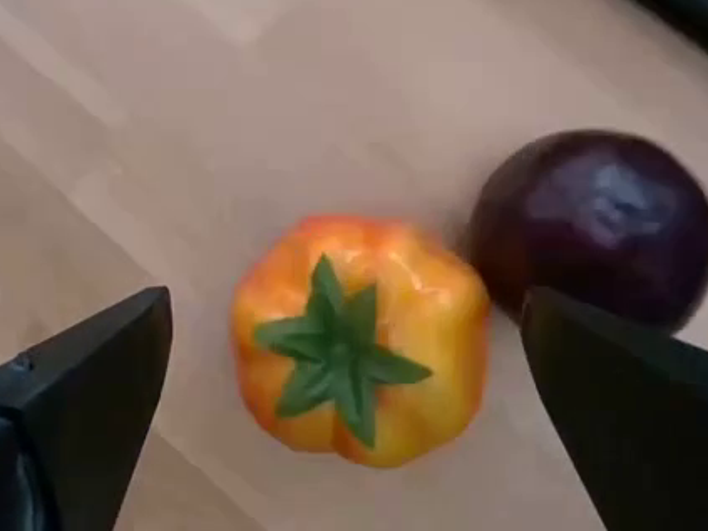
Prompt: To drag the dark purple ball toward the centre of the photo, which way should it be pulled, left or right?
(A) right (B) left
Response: B

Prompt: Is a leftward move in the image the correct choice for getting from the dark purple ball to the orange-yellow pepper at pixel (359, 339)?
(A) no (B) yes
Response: B

